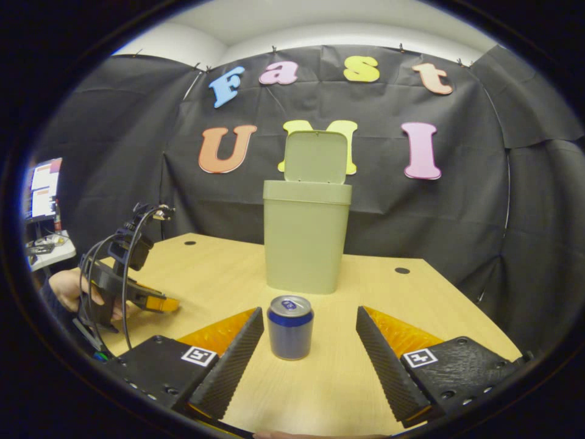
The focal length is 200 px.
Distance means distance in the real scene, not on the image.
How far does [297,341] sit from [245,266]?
0.406 metres

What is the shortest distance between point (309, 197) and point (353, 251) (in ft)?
1.579

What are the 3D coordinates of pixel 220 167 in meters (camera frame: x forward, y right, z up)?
(0.878, -0.359, 0.289)

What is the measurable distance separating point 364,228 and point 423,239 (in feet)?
0.870

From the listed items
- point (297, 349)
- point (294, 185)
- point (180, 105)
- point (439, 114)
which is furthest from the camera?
point (180, 105)

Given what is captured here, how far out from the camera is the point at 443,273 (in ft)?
2.075

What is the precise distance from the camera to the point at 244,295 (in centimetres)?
42.0

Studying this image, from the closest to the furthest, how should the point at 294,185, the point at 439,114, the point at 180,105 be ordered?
the point at 294,185 < the point at 439,114 < the point at 180,105

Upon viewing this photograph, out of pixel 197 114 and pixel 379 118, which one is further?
pixel 197 114

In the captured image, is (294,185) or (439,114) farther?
(439,114)

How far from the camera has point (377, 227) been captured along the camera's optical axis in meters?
0.733

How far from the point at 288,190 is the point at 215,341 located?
354mm

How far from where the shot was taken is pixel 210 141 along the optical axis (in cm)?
88.4

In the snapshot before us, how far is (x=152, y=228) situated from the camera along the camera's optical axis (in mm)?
812

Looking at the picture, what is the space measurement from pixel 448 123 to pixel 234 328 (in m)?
1.013

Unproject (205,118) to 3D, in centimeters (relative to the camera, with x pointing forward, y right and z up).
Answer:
(89.0, -52.0, 65.5)

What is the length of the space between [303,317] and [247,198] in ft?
2.398

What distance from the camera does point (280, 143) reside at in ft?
2.756

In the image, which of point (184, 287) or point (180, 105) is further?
point (180, 105)

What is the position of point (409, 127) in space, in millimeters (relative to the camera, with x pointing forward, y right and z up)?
(628, 484, 456)

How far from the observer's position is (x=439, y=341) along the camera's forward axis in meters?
0.066

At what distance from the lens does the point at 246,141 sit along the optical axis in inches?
33.98

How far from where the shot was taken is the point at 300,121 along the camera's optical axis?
81.3 cm
